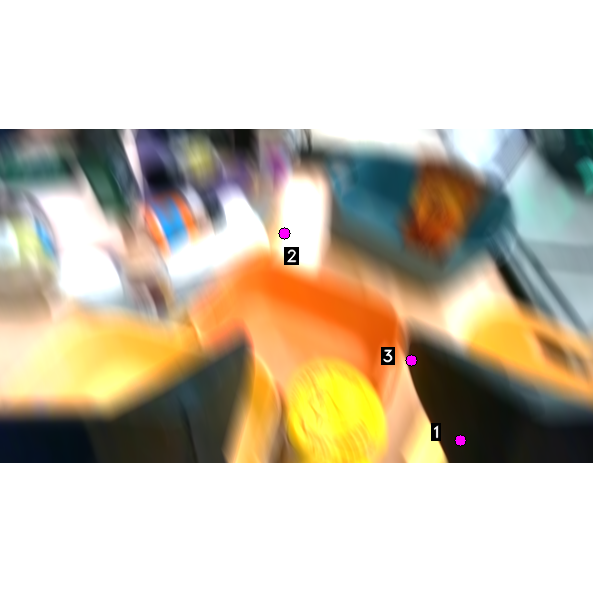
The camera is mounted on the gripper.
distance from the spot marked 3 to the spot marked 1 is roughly 29 millimeters
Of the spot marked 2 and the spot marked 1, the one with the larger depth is the spot marked 2.
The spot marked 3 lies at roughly 101 millimeters from the camera.
